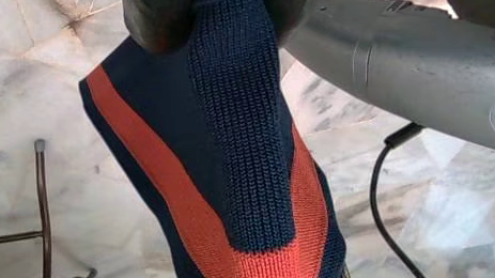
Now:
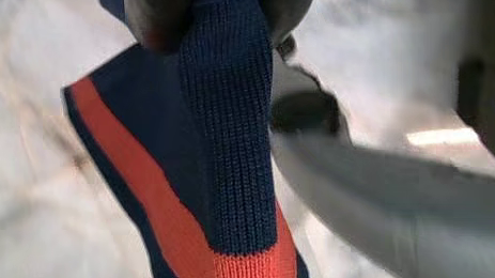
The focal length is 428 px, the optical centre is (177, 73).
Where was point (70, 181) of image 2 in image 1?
[66, 43]
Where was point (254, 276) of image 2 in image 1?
moved
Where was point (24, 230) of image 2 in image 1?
[26, 88]
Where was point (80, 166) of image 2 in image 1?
[75, 28]
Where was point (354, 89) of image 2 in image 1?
out of view
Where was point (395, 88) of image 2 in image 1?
out of view
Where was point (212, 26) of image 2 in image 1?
on the gripper
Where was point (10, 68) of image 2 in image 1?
out of view
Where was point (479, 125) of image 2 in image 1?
out of view
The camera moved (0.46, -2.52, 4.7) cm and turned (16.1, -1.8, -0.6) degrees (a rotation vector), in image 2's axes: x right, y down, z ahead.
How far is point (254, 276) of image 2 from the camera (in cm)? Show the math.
In image 1: it moved, so can't triangulate
Depth by eye ~ 7.4 cm
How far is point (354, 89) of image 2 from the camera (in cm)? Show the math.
In image 1: out of view, so can't triangulate
Depth by eye ~ 85.7 cm
